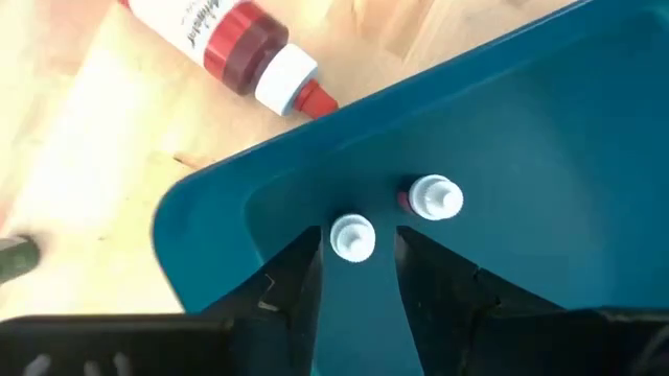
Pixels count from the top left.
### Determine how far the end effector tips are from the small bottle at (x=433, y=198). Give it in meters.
0.034 meters from the fingertips.

